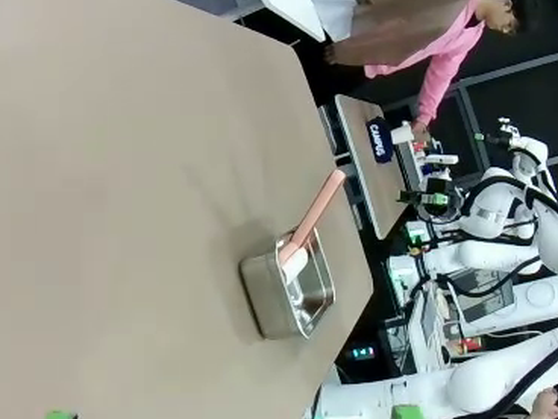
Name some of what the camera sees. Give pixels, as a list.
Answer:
- pan [287, 289]

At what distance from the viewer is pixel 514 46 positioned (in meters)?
4.50

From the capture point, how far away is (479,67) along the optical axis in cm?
463.5

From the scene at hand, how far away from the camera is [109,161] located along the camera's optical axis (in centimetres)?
48.0

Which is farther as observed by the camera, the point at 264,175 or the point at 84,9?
the point at 264,175

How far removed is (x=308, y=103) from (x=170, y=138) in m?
0.65

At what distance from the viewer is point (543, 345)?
996 millimetres

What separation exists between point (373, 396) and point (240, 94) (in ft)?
2.24

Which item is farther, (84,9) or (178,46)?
(178,46)

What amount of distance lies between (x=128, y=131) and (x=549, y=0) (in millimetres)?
4931

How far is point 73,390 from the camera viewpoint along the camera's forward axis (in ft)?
1.17

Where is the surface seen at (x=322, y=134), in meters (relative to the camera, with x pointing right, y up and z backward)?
(0.098, 0.169, -1.230)

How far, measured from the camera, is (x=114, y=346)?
16.21 inches

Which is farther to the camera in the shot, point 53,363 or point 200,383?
point 200,383

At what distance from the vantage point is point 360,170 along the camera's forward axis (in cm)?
213.2

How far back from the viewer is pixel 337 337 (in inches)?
36.30

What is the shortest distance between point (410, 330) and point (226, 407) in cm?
177.8

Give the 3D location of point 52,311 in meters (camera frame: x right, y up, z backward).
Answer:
(-0.160, -0.071, -0.362)
